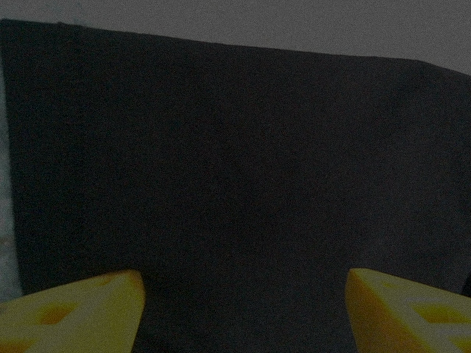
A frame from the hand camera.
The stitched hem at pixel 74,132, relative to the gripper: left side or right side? Left.
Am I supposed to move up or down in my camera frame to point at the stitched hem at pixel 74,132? Up.
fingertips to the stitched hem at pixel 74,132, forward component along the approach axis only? 1.8 centimetres.
